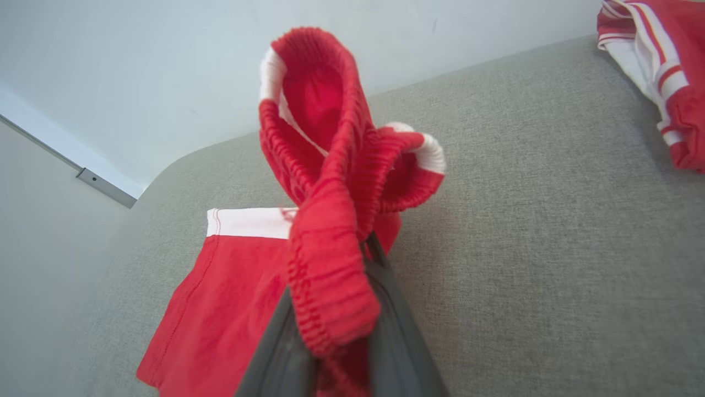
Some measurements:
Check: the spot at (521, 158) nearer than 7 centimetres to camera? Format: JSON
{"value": false}

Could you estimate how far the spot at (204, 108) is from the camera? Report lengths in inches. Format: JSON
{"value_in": 23}

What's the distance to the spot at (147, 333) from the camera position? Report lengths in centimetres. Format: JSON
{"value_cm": 25}

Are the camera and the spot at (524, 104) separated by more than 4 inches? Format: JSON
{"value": true}

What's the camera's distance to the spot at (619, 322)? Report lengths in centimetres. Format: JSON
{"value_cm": 12}

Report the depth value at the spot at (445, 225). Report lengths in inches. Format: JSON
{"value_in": 7}

